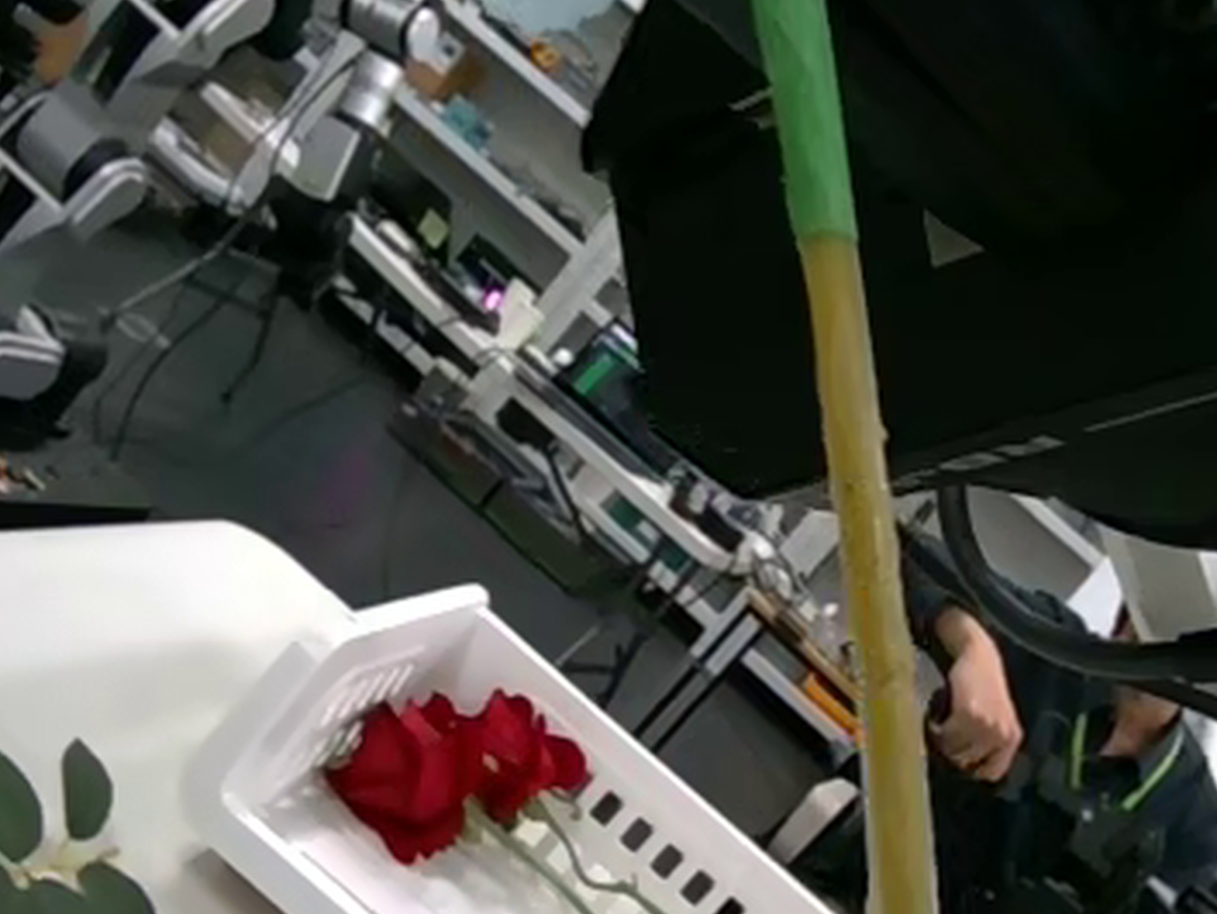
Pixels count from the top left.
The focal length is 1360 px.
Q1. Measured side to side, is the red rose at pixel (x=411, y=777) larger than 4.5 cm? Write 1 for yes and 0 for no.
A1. 1

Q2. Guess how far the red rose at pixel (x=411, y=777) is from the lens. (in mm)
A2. 730 mm

